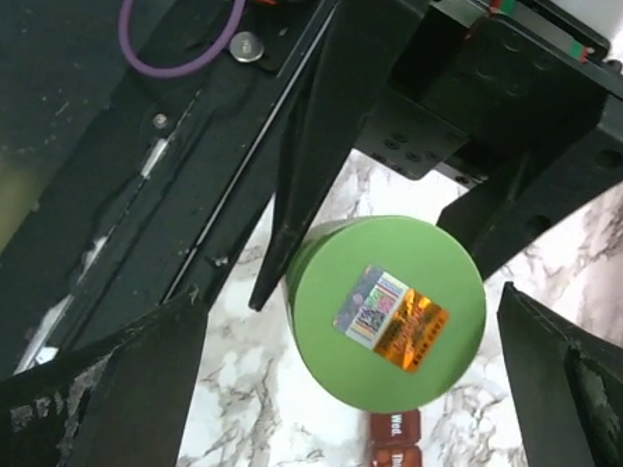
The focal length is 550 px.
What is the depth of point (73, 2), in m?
0.47
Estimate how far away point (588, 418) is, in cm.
8.9
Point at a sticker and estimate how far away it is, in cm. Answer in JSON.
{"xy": [385, 315], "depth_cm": 13.6}
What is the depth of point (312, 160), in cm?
17.1
